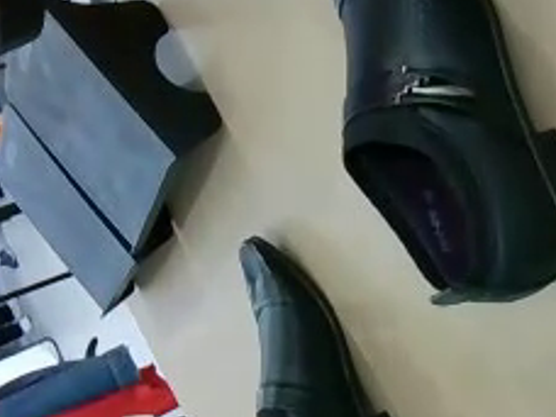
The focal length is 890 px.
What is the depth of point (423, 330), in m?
0.670
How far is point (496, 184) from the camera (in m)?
0.458
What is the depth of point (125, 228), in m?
0.931
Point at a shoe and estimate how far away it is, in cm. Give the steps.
Pixel: (486, 198)
Opposite edges: (344, 143), (509, 57)
Apparent size = sqrt((509 - 344)^2 + (143 - 57)^2) = 186 px
True size: about 10.4 cm
Distance = focal length * true size / apparent size = 890 * 10.4 / 186 = 49.8 cm
